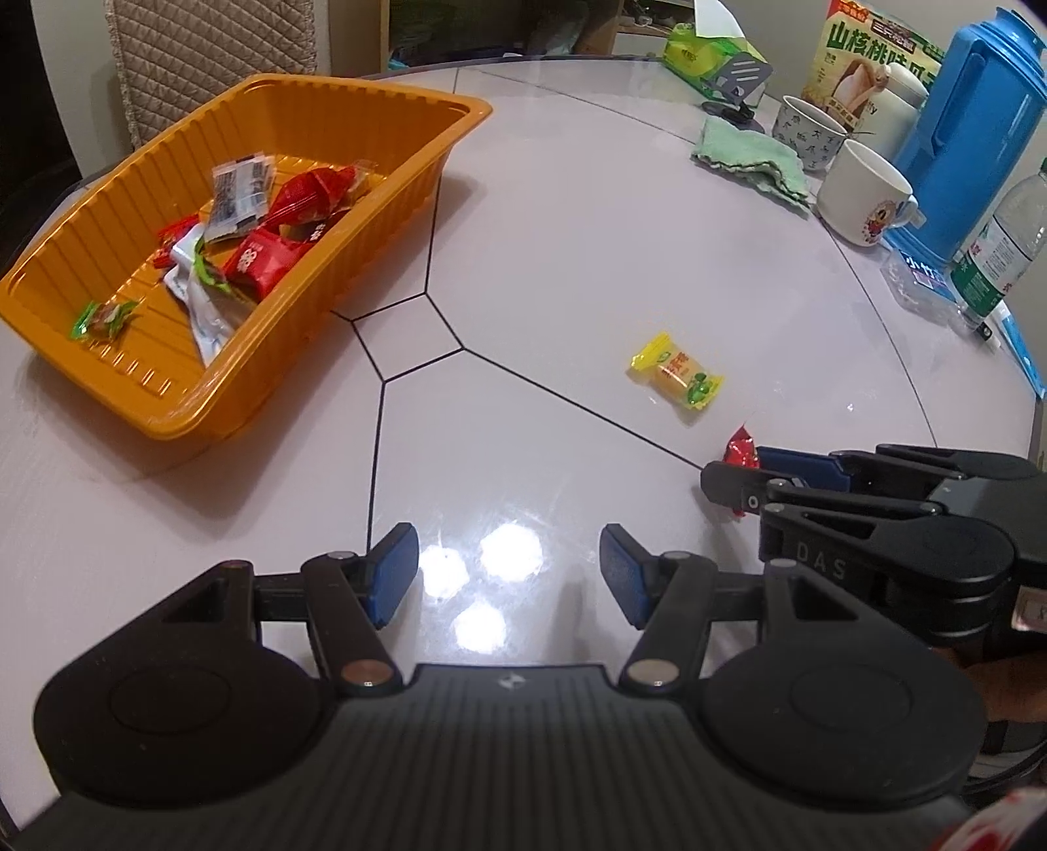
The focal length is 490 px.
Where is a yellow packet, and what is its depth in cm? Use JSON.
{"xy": [681, 380], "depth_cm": 23.7}
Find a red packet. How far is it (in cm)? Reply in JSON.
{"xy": [739, 453], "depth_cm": 20.9}
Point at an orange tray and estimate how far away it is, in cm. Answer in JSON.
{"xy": [311, 122], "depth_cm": 29.9}
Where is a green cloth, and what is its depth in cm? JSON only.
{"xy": [750, 154], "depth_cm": 38.0}
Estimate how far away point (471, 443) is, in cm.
22.0
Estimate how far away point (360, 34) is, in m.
0.758
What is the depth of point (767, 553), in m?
0.146
